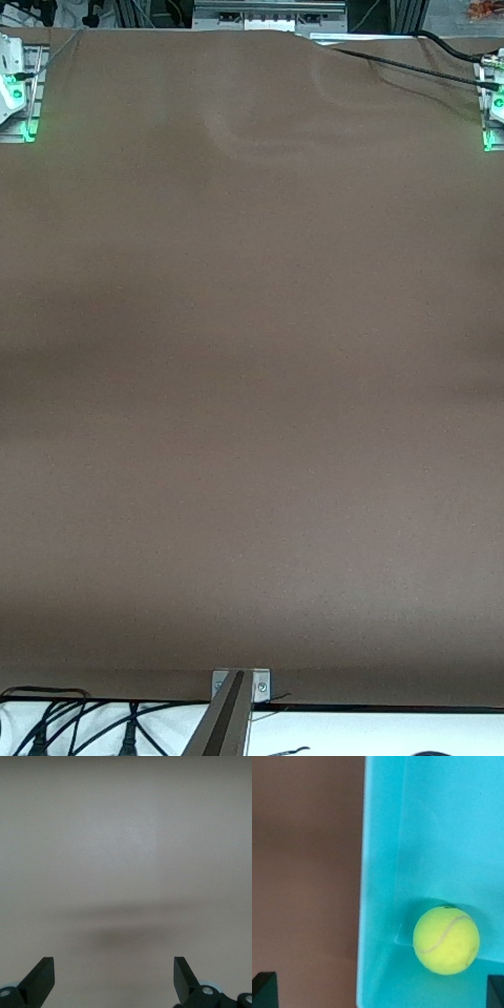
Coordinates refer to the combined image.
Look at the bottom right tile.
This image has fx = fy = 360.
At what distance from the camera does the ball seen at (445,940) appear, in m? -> The ball seen at (445,940) sits about 0.328 m away.
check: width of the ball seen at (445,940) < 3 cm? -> No
